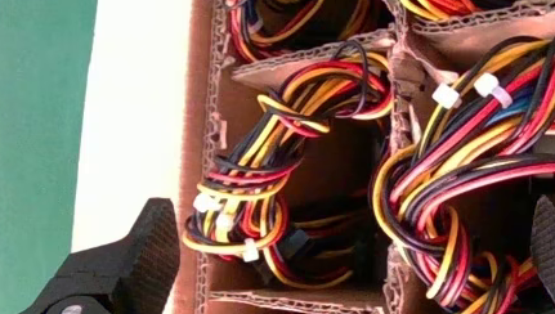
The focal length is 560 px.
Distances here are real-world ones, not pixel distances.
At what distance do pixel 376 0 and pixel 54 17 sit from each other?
1936 mm

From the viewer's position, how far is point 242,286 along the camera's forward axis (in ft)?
0.709

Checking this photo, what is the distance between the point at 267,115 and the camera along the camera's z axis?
169 mm

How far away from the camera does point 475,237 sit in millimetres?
159

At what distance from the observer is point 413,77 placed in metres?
0.179

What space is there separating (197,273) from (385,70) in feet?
0.332

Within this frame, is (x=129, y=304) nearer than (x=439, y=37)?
Yes

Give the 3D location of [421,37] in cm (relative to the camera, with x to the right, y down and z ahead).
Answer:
(4.7, -3.8, 18.0)

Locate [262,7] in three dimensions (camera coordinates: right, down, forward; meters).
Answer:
(-0.006, -0.059, 0.226)

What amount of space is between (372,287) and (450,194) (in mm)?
96

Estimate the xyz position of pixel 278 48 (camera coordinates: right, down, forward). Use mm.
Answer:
(1, -44, 228)

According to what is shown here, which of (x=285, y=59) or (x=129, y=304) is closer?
(x=129, y=304)

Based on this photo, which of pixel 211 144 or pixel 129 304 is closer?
pixel 129 304

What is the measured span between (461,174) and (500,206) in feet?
0.133

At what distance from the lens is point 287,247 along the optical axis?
8.14 inches

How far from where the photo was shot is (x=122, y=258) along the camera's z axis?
0.420ft

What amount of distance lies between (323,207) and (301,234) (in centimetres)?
4.2

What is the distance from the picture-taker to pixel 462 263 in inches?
5.71

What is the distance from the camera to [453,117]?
0.139 meters

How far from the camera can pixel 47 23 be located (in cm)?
198.7

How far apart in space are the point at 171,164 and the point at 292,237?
58 millimetres

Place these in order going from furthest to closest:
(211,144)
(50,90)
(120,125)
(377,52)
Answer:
(50,90), (120,125), (211,144), (377,52)

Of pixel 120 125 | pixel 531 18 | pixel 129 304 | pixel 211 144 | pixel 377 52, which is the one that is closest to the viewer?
pixel 129 304
